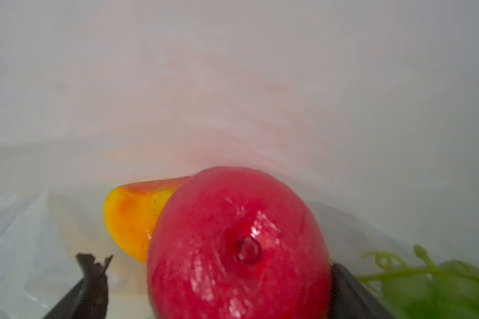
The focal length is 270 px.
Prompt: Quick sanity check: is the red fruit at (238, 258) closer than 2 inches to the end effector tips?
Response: yep

